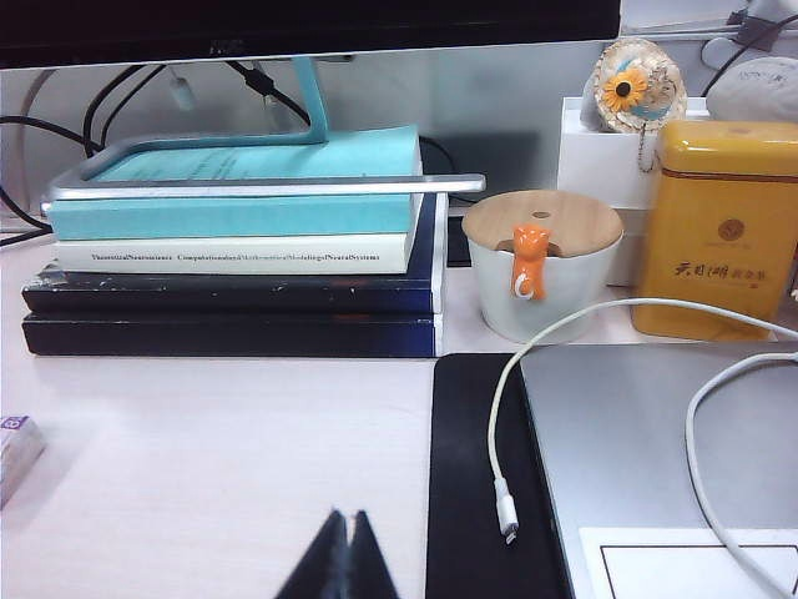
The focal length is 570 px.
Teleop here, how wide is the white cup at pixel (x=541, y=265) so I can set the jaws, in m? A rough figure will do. about 0.09 m
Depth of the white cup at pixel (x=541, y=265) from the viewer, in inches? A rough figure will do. about 13 in
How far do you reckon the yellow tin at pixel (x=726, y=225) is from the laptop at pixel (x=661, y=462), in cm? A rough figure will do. about 16 cm
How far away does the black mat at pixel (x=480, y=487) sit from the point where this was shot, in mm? about 283 mm
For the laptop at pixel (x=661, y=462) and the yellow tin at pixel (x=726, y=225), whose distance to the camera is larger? the yellow tin
